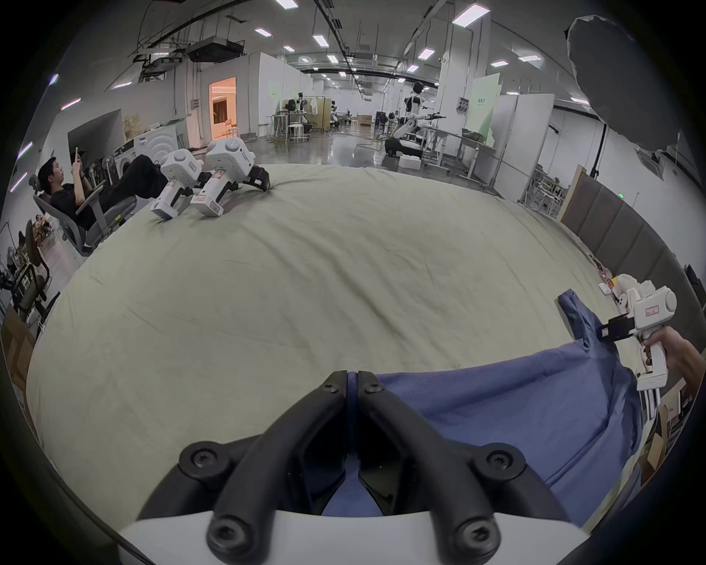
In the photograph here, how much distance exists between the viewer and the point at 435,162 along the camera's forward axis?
323.7cm

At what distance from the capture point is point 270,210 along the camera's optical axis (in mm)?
436

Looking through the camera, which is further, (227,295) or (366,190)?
(366,190)

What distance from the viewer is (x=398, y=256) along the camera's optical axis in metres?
0.347

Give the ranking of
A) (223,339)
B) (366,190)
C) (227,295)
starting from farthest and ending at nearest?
(366,190), (227,295), (223,339)

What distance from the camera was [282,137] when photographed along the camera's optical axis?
4.247 meters

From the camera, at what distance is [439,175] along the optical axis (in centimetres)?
286.5

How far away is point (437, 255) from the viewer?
364mm

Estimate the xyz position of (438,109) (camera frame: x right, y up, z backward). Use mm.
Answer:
(2129, 4350, -3735)

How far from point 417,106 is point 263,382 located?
4049 millimetres

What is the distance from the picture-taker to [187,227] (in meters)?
0.374

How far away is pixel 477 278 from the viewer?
1.074ft

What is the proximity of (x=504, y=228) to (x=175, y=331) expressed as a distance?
0.792 metres

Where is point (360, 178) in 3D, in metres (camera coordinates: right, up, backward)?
(0.024, 0.353, -0.648)

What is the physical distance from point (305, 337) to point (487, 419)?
8.39 inches

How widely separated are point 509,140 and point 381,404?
372.5cm

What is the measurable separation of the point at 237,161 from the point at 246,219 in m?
0.160

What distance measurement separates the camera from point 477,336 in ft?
0.791

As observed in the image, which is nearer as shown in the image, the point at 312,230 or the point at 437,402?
the point at 437,402

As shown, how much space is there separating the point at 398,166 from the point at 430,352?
3.364 metres

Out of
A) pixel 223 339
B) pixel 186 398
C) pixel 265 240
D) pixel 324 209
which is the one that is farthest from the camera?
pixel 324 209

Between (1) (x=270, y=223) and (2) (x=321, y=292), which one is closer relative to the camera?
(2) (x=321, y=292)

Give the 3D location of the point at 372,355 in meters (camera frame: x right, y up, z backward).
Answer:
(0.021, -0.078, -0.214)
